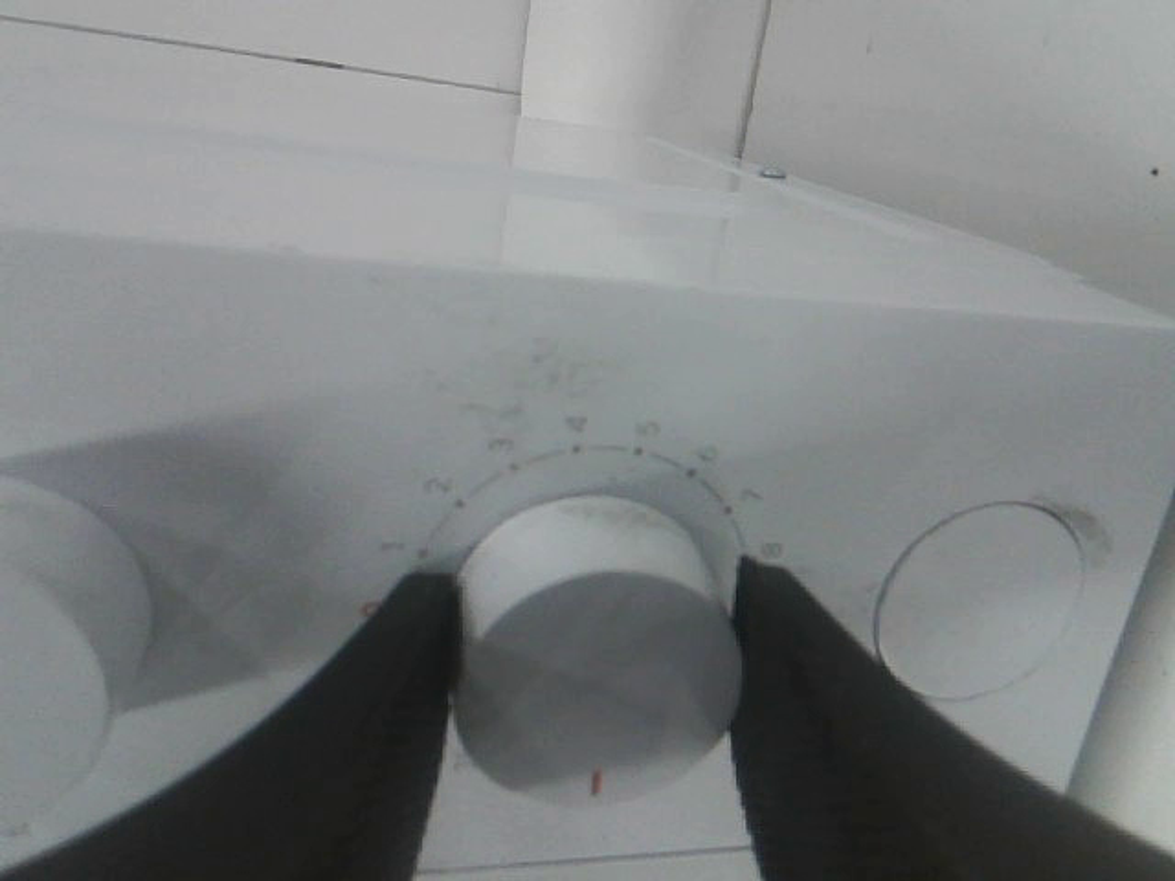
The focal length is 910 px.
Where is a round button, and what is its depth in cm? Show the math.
Pixel: (601, 669)
Endpoints: (597, 496), (597, 802)
Size in pixels = 802 - 496 = 306 px
Real size ≈ 3.8 cm
Depth = focal length · real size / size in pixels = 910 · 3.8 / 306 = 11.3 cm
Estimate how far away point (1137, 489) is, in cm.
13.9
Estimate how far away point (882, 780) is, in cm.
7.3
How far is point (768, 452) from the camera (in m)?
0.124
